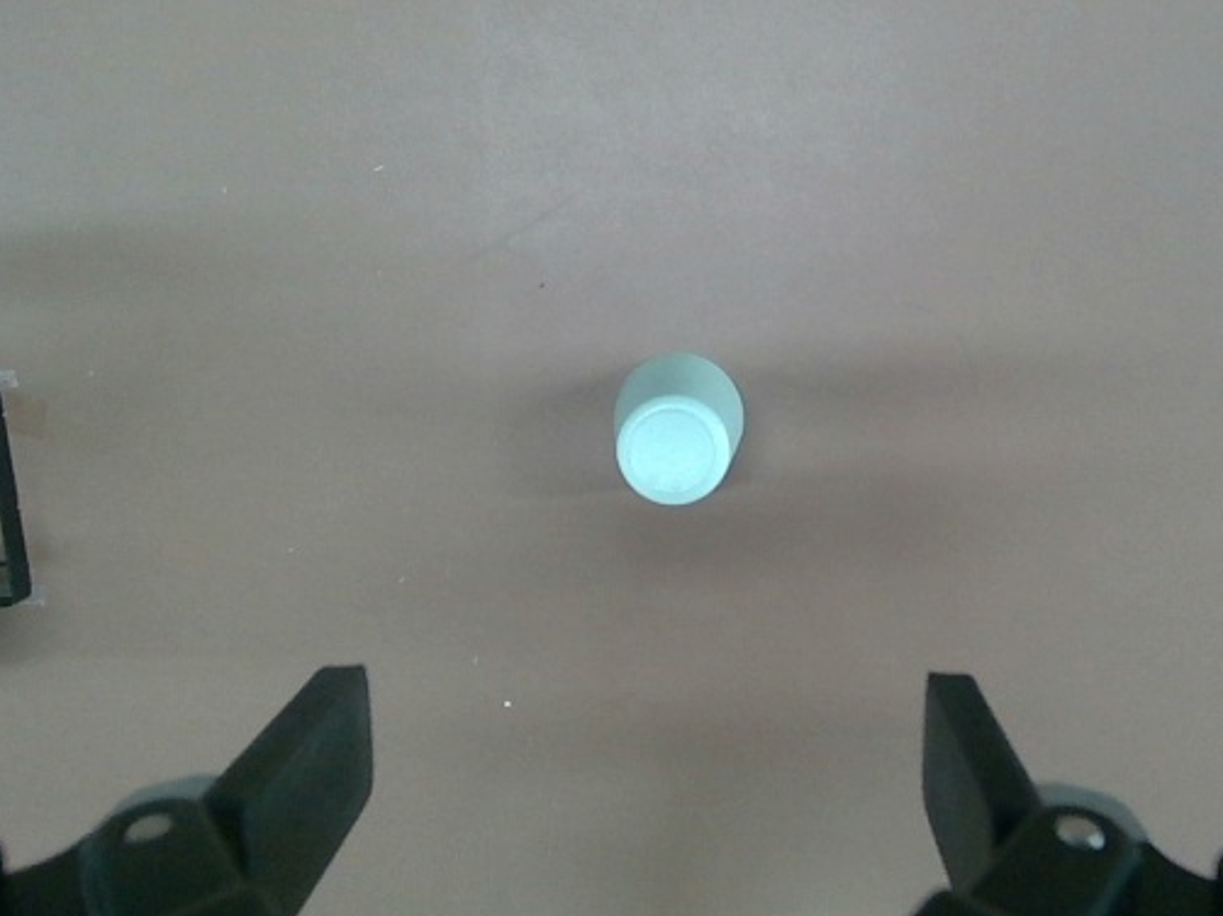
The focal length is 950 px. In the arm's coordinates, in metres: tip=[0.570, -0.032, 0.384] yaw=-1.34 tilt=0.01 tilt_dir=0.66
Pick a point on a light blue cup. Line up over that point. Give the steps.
Light blue cup: at (678, 403)
Spot straight below the gripper: (693, 405)
Gap right in the image ≈ -0.008 m
Gap up in the image ≈ 0.002 m
Image right, in the arm's axes = (cos(yaw), sin(yaw)) = (cos(-1.34), sin(-1.34)) = (0.229, -0.973)
Image up, in the arm's axes = (-sin(yaw), cos(yaw)) = (0.973, 0.229)
Move = gap right * image right + gap up * image up = -0.008 * (0.229, -0.973) + 0.002 * (0.973, 0.229) = (0.000, 0.008) m
New position = tip + move = (0.570, -0.032) + (0.000, 0.008) = (0.570, -0.024) m
Distance to move = sqrt(0.000^2 + 0.008^2) = 0.008 m
Lined up already (within 0.02 m)? 0.008 < 0.02, so yes
